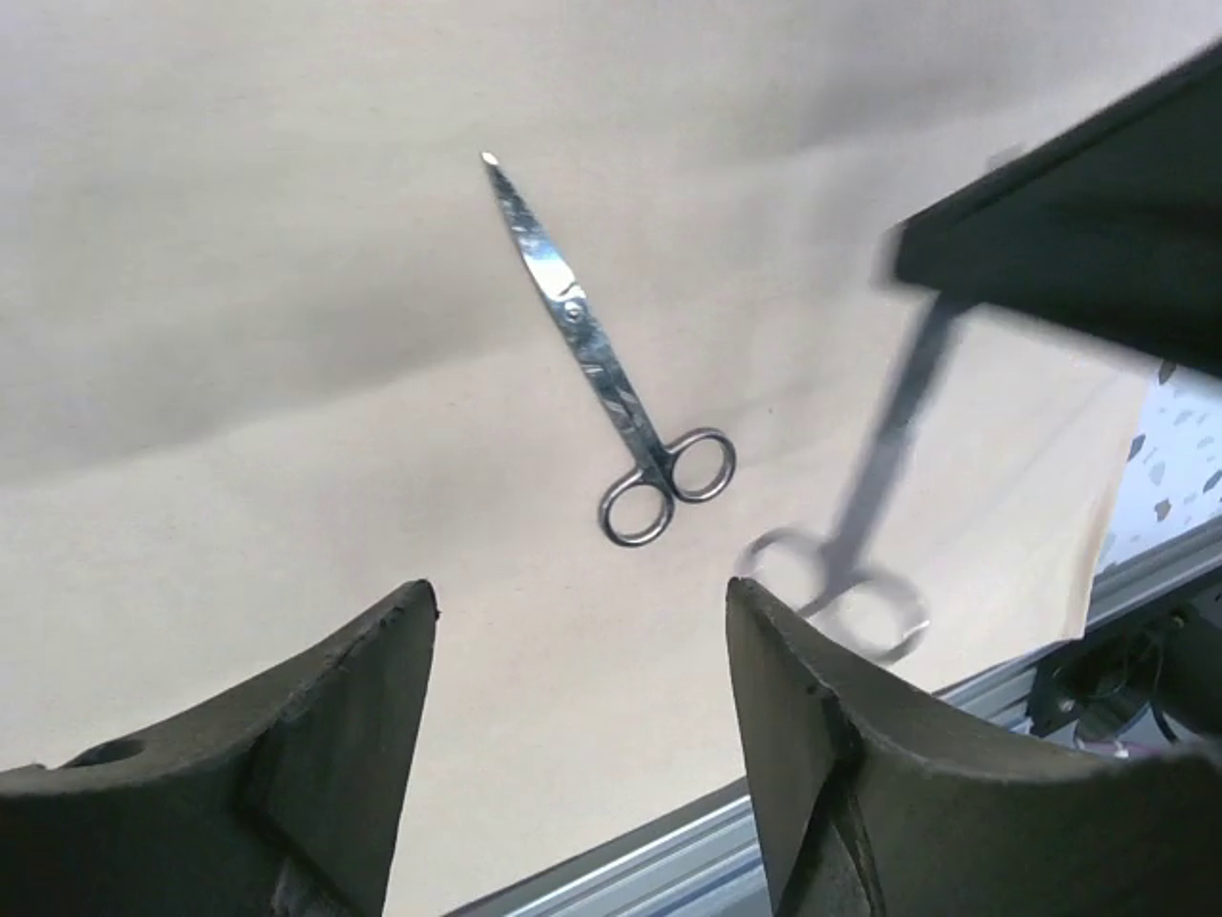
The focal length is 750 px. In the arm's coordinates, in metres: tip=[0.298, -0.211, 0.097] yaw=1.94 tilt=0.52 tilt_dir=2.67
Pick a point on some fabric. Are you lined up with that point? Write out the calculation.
Fabric: at (294, 390)
Where the gripper would land: (480, 421)
Error right in the image ≈ -0.047 m
Error up in the image ≈ 0.018 m
Image right, in the arm's axes = (cos(yaw), sin(yaw)) = (cos(1.94), sin(1.94)) = (-0.361, 0.933)
Image up, in the arm's axes = (-sin(yaw), cos(yaw)) = (-0.933, -0.361)
Move = error right * image right + error up * image up = -0.047 * (-0.361, 0.933) + 0.018 * (-0.933, -0.361) = (0.000, -0.050) m
Goal = tip + move = (0.298, -0.211) + (0.000, -0.050) = (0.298, -0.261) m
Distance to move = sqrt(0.000^2 + (-0.050)^2) = 0.050 m
Lined up (within 0.02 m)? 0.050 >= 0.02, so no
